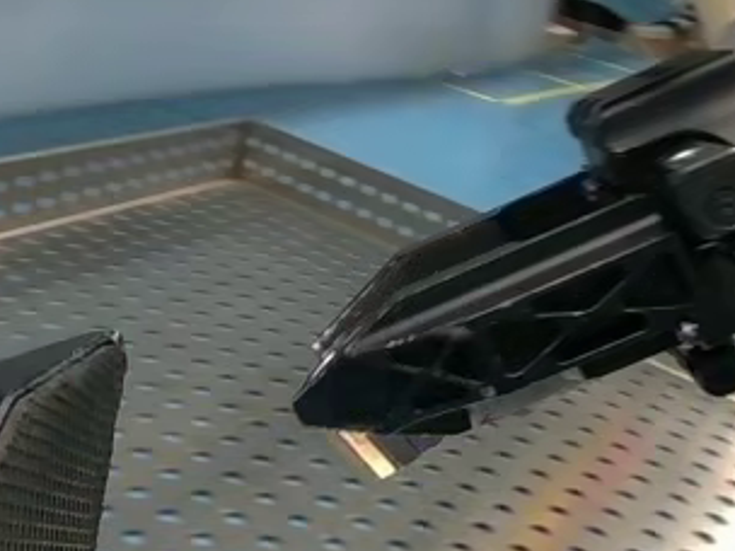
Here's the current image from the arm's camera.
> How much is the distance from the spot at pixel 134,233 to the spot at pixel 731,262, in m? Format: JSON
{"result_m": 0.395}
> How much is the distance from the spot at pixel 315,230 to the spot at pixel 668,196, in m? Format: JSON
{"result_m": 0.413}
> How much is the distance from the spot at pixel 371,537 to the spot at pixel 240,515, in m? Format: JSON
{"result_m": 0.045}
